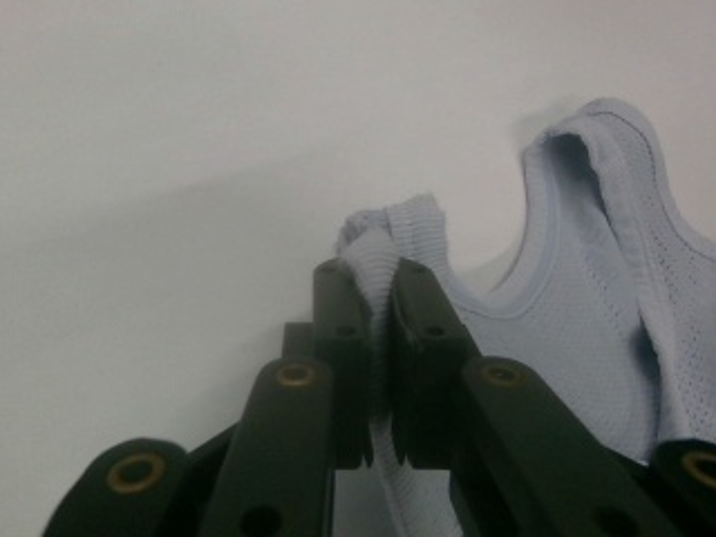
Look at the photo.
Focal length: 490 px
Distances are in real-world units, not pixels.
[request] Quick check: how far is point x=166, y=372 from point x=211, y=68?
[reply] Around 11.3 cm
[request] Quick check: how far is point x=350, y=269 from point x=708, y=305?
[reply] Around 19.7 cm
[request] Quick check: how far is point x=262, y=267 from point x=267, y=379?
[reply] Around 9.3 cm
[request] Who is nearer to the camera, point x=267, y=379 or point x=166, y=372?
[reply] Point x=267, y=379
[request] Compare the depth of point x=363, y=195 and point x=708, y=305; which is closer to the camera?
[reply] Point x=363, y=195
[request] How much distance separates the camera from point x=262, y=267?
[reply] Around 16.1 cm
